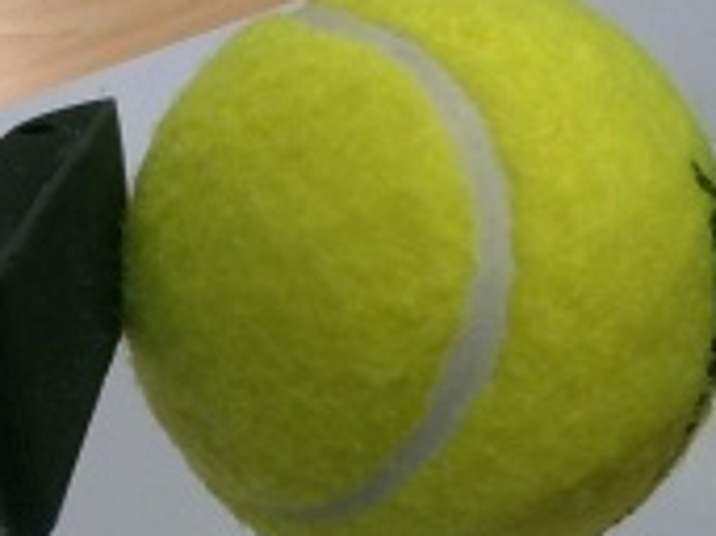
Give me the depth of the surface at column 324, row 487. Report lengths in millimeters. The camera depth at the surface at column 324, row 487 is 90 mm.
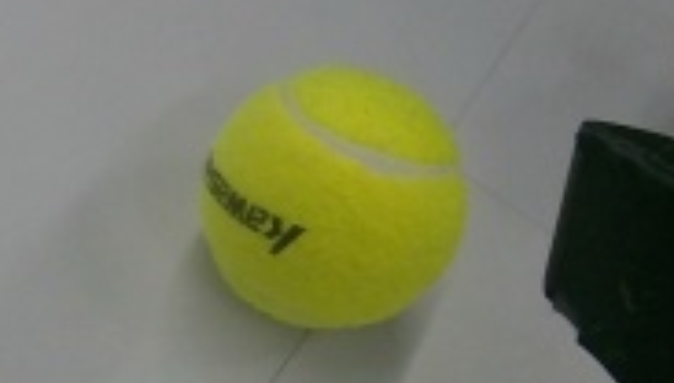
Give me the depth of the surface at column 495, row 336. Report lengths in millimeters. The camera depth at the surface at column 495, row 336 is 247 mm.
